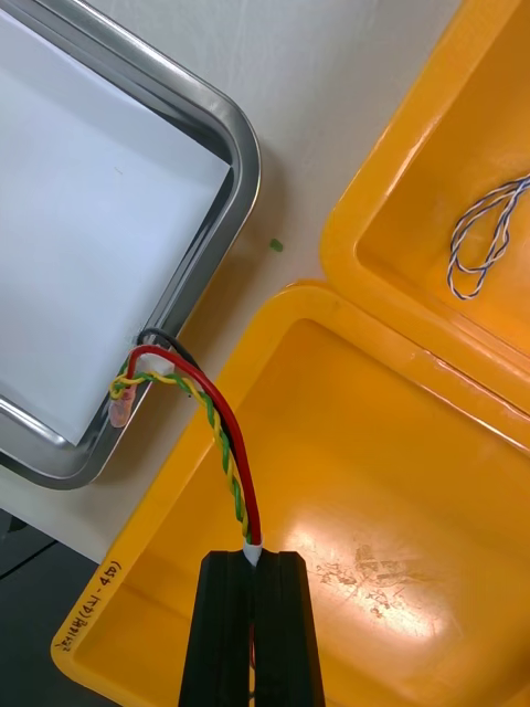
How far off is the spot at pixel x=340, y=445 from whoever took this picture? Approx. 282 mm.
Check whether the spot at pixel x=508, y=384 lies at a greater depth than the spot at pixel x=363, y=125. No.
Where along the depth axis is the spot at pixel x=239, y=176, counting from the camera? Approx. 212 mm.
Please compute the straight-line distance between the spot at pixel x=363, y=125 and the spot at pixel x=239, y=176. Approx. 73 mm.
